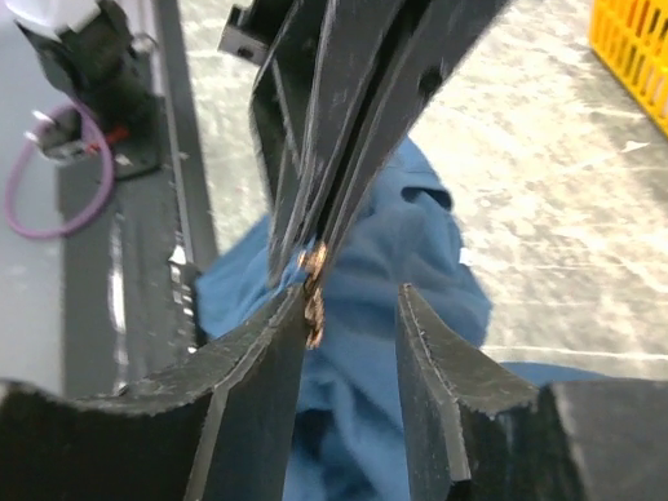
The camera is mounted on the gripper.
> How far do you reckon the surface at [231, 480] is from the surface at [262, 242], in centimetres? No need to be exact.
41 cm
> Judging by depth only, is the surface at [509, 124] nearer to the viewer than the surface at [611, 218]? Yes or no?
no
> The surface at [446, 174] vs the surface at [587, 276]: how much deeper into the scene is the first, in centimetres? No need to be exact.
7 cm
> whats closer to the camera the surface at [73, 429] or the surface at [262, 242]
the surface at [73, 429]
> Work out how far the surface at [231, 480] is from the camera's viewpoint. In centimetres, please. No need to be exact.
8 cm
